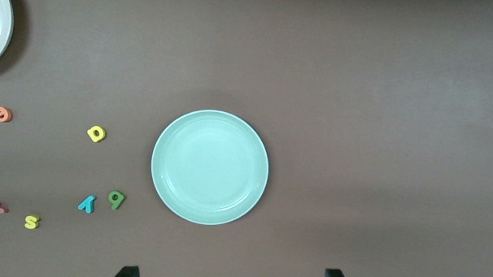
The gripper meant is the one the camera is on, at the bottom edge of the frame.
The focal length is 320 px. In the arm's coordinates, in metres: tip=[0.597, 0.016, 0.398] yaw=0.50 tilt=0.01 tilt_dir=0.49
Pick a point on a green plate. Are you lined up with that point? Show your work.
Green plate: at (210, 168)
Spot straight below the gripper: (245, 169)
Error right in the picture ≈ -0.063 m
Error up in the picture ≈ 0.002 m
Picture right, in the arm's axes = (cos(yaw), sin(yaw)) = (cos(0.50), sin(0.50)) = (0.878, 0.479)
Picture up, in the arm's axes = (-sin(yaw), cos(yaw)) = (-0.479, 0.878)
Move = error right · picture right + error up · picture up = -0.063 · (0.878, 0.479) + 0.002 · (-0.479, 0.878) = (-0.056, -0.028) m
New position = tip + move = (0.597, 0.016) + (-0.056, -0.028) = (0.541, -0.012) m
Distance to move = √((-0.056)² + (-0.028)²) = 0.063 m
Lined up (within 0.02 m)? 0.063 ≥ 0.02, so no
